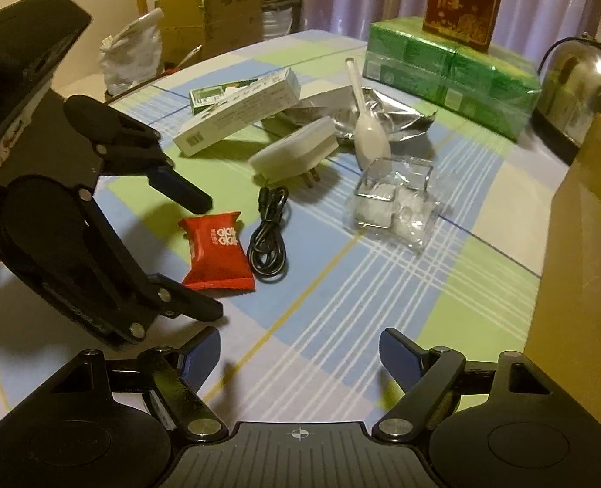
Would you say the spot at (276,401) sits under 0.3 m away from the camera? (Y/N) Y
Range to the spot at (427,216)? Around 0.25 m
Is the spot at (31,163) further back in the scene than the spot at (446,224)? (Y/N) N
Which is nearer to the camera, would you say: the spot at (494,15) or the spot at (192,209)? The spot at (192,209)
